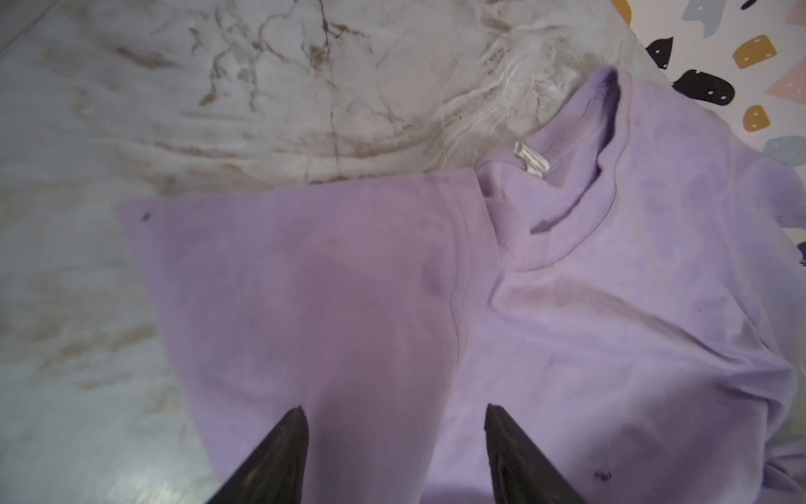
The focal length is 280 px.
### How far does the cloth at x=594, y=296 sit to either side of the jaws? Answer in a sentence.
The left-right offset of the cloth at x=594, y=296 with respect to the end effector is 12.9 cm right.

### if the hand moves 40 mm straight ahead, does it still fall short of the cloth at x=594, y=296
Yes

